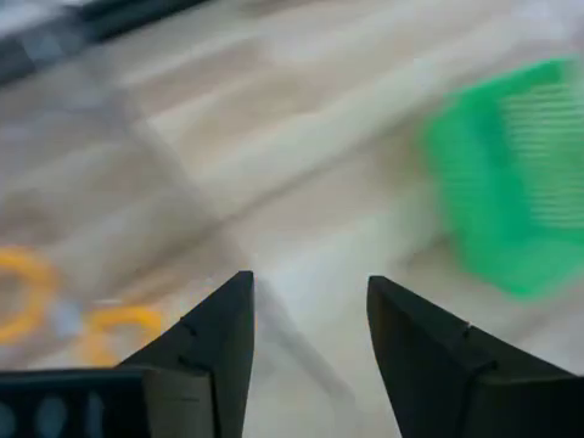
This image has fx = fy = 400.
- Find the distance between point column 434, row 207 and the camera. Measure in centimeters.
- It's roughly 32.2cm from the lens.
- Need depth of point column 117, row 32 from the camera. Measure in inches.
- It's roughly 9.8in from the lens.
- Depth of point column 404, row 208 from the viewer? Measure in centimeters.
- Close to 31.4cm.
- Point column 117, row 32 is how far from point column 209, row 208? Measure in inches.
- Roughly 5.0in.
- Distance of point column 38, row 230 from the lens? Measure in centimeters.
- Its depth is about 23.8cm.
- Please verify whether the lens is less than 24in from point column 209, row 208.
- yes
